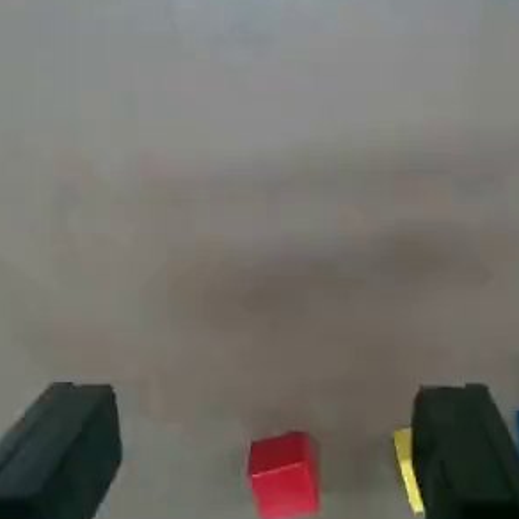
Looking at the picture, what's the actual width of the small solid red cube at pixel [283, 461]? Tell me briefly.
It measures about 0.055 m.

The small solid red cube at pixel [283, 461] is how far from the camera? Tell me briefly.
The small solid red cube at pixel [283, 461] sits about 0.565 m away.

